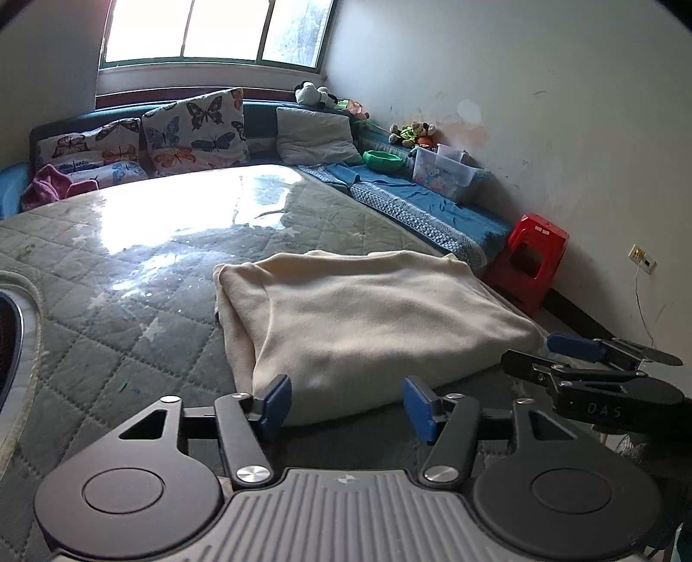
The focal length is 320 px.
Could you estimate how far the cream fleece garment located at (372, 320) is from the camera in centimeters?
Around 25.5 centimetres.
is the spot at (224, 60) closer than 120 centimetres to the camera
no
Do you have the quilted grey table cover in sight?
yes
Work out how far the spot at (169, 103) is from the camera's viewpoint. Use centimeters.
140.1 centimetres, roughly.
